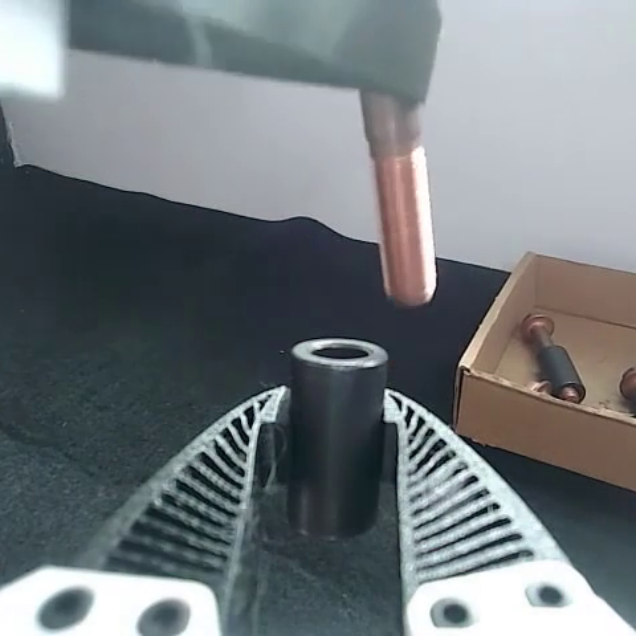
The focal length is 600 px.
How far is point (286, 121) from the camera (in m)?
0.476
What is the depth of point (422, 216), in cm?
12.5
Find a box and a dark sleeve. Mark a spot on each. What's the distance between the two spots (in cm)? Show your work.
Box: pixel (591, 439), depth: about 26.5 cm
Dark sleeve: pixel (337, 452), depth: about 11.8 cm
Difference across the image: about 11.3 cm
Depth difference = 26.5 - 11.8 = 14.7 cm
Distance = sqrt(difference across the image^2 + depth difference^2) = sqrt(11.3^2 + 14.7^2) = 18.5 cm
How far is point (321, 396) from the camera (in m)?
0.116
